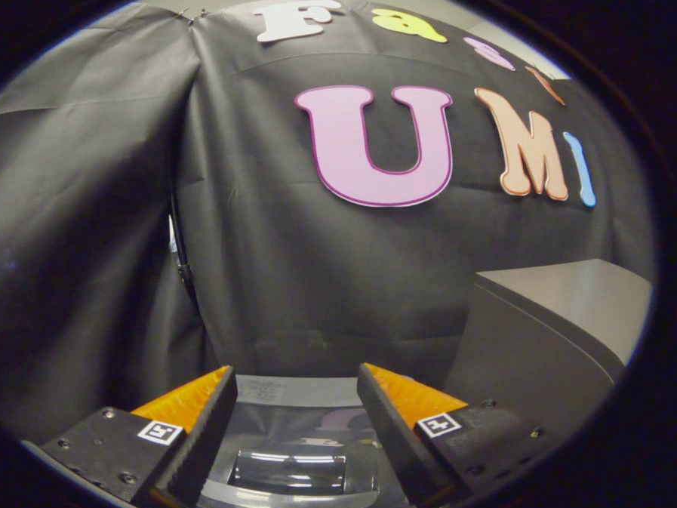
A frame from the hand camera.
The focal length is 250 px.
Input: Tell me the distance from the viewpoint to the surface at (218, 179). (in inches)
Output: 15.0in
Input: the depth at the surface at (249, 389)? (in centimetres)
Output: 29.0cm
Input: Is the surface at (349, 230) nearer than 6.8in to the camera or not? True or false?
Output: False
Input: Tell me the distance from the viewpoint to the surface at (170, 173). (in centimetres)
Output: 35.7cm
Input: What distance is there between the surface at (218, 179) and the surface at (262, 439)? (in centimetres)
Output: 46.5cm
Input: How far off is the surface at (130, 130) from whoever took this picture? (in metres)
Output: 0.237m
